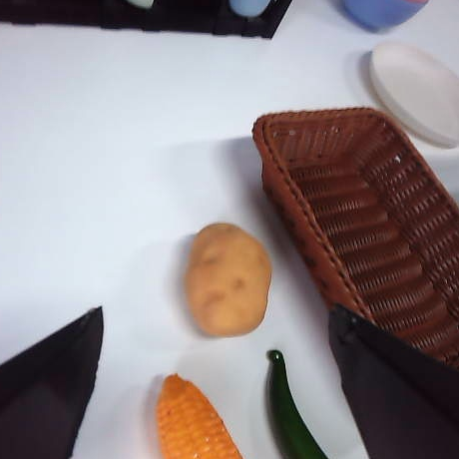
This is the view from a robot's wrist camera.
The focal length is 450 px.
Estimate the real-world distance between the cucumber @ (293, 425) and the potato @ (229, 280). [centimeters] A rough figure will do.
around 11 cm

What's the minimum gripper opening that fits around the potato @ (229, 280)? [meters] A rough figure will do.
around 0.06 m

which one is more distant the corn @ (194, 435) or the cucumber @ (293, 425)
the cucumber

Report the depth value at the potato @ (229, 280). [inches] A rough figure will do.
around 12 in

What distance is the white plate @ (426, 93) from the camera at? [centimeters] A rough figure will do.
around 69 cm

